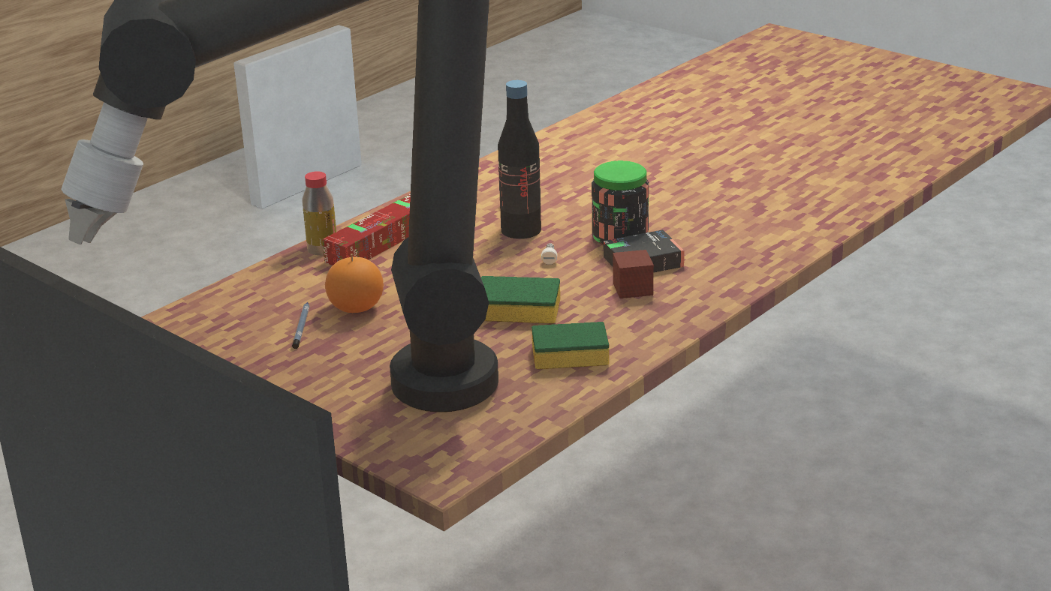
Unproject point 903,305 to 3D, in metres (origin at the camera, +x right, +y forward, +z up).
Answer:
(0.933, 3.862, -0.025)

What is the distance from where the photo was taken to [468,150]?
5.818ft

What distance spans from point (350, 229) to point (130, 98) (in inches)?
23.68

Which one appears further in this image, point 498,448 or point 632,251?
point 632,251

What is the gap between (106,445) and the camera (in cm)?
182.5

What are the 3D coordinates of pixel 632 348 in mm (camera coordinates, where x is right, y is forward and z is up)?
(138, 2017, -68)

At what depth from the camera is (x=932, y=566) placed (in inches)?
116.93

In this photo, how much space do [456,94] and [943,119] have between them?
1.219 m

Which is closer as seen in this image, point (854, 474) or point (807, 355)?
point (854, 474)

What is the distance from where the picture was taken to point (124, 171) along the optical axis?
5.665 ft

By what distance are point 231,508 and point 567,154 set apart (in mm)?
1075

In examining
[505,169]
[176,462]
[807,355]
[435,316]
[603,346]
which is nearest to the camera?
[176,462]

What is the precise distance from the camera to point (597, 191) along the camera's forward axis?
2.239 metres

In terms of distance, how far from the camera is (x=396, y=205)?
2328mm

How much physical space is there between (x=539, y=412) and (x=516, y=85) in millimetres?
545

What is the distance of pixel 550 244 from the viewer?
7.380ft

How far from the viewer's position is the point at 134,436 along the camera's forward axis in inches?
69.64
